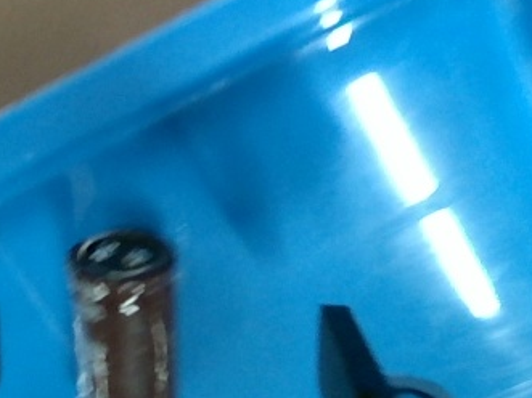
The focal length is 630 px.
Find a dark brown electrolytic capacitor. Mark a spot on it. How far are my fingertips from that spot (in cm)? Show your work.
Where the fingertips would meet: pixel (157, 346), depth ~ 16.4 cm
Dark brown electrolytic capacitor: pixel (124, 361), depth ~ 16.8 cm
Forward = object depth - fingertip depth = 16.8 - 16.4 = 0.4 cm
Right of the fingertips ~ -0.9 cm
Down from the fingertips ~ 0.6 cm
Distance = sqrt(forward**2 + right**2 + down**2) = sqrt(0.4**2 + (-0.9)**2 + 0.6**2) = 1.2 cm
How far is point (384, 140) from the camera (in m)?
0.169
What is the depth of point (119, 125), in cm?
14.5
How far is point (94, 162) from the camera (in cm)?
17.3
